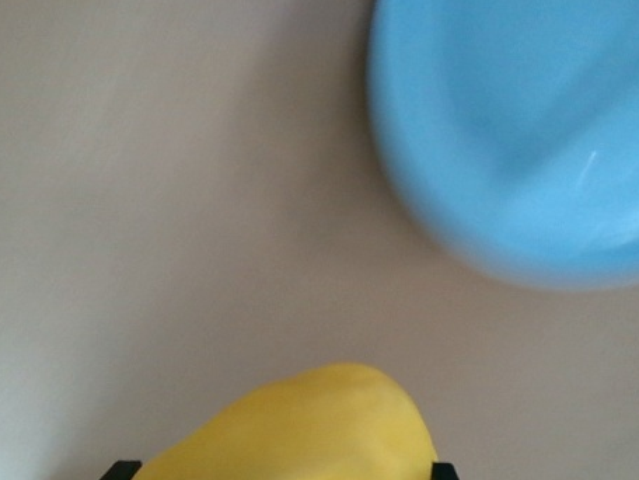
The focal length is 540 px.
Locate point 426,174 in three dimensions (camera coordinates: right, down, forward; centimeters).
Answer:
(4.5, -2.7, 22.8)

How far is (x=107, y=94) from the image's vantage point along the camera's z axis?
227 millimetres

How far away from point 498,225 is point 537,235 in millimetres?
20

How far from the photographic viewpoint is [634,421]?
33.8cm

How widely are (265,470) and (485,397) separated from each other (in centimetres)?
23.9

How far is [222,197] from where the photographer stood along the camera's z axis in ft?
0.829

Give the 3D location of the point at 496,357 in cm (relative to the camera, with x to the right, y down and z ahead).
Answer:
(10.2, 6.8, 30.7)

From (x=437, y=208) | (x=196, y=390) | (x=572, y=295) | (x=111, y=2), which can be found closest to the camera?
(x=111, y=2)

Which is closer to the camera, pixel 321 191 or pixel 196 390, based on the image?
pixel 321 191

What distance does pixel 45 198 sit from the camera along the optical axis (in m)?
0.253

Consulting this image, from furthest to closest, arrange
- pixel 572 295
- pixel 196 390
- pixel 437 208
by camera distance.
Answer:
1. pixel 196 390
2. pixel 572 295
3. pixel 437 208

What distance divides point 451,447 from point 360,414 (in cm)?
24.9

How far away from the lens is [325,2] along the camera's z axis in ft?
0.683

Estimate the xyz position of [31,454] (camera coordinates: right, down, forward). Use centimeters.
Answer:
(-19.5, 14.5, 35.6)

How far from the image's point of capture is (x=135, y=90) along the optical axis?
227 mm

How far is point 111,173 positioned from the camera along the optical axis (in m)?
0.246

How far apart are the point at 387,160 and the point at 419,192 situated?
2.2 cm

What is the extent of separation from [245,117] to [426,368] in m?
0.176

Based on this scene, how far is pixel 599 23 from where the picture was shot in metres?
0.204

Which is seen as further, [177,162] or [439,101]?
[177,162]

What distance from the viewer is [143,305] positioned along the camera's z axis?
287 millimetres

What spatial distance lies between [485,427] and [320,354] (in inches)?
4.93

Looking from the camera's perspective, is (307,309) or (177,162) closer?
(177,162)
